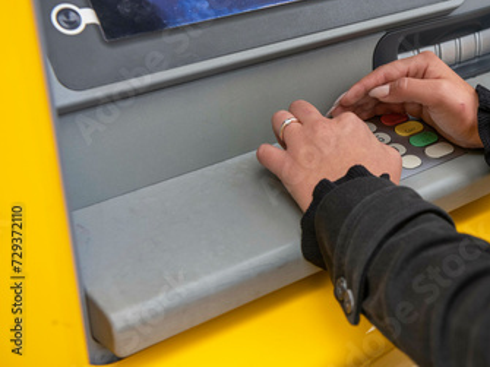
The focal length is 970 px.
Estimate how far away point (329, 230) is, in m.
0.902
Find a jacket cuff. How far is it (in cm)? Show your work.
Pixel: (363, 231)
Edges: (334, 293), (389, 182)
Apparent size = √((389 - 334)² + (293 - 182)²) = 124 px
Actual size ≈ 11.3 cm
Distance from the camera = focal length × actual size / apparent size = 970 × 11.3 / 124 = 88.4 cm
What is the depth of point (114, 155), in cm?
98.4
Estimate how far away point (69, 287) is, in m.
0.861
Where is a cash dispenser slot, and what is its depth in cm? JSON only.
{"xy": [473, 38], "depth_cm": 127.6}
